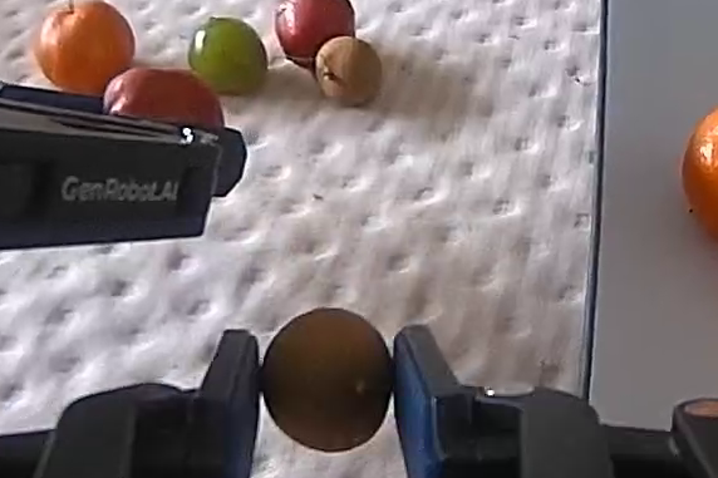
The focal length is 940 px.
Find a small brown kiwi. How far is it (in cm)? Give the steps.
Position in the image: (328, 369)
Edges: (327, 308), (327, 452)
Size in the image = 452 - 308 = 144 px
Physical size: about 2.0 cm
Distance = focal length * physical size / size in the image = 940 * 2.0 / 144 = 13.1 cm
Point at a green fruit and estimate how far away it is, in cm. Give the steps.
Position in the image: (230, 57)
Edges: (190, 50), (268, 61)
Size in the image = sqrt((268 - 190)^2 + (61 - 50)^2) = 79 px
Physical size: about 2.9 cm
Distance = focal length * physical size / size in the image = 940 * 2.9 / 79 = 34.5 cm
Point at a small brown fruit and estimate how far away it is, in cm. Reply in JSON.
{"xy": [349, 63], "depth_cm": 31.9}
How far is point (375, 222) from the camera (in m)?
0.281
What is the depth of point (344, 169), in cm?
30.2
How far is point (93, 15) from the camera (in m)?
0.344
